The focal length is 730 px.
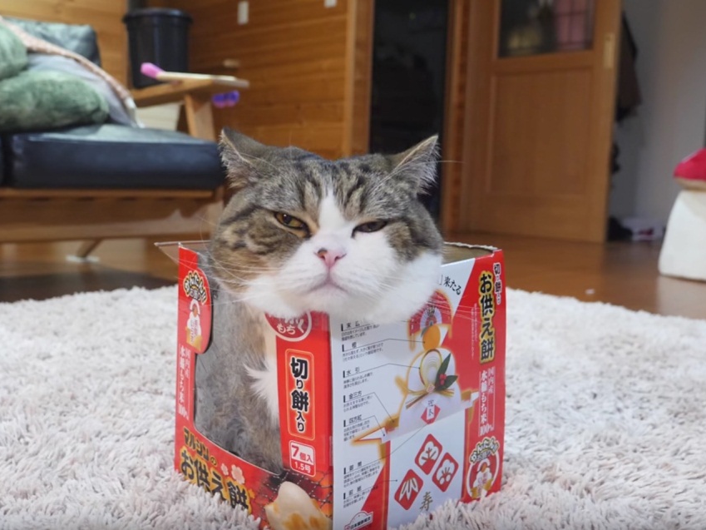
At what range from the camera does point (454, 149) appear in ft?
14.9

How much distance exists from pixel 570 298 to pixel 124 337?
1240mm

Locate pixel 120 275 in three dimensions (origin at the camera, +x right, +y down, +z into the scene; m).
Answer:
(-0.78, 0.04, 2.41)

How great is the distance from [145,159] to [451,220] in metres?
2.91

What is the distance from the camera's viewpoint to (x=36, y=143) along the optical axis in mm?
1830

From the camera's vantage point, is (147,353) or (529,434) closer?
(529,434)

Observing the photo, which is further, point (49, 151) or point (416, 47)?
point (416, 47)

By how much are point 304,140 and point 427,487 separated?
140 inches

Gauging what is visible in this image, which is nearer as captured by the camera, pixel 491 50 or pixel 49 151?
pixel 49 151

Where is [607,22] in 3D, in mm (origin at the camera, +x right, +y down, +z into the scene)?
(1327, -1269, 3854)

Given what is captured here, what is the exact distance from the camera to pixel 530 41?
425 centimetres

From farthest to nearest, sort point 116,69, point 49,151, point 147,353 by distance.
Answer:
point 116,69 > point 49,151 > point 147,353

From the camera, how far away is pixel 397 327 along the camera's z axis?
0.66m

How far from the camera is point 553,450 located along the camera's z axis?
95 centimetres

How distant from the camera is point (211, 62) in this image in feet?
15.3

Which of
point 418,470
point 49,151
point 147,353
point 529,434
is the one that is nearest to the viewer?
point 418,470

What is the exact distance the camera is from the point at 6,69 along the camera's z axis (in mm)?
1844

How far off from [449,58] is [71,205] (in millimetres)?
3006

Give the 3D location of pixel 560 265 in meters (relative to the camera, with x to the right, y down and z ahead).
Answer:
(0.84, 0.00, 2.98)

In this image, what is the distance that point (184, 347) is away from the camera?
2.58 ft

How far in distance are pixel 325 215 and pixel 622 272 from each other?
8.02ft

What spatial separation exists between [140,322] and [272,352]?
1.04m

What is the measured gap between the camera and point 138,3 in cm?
467
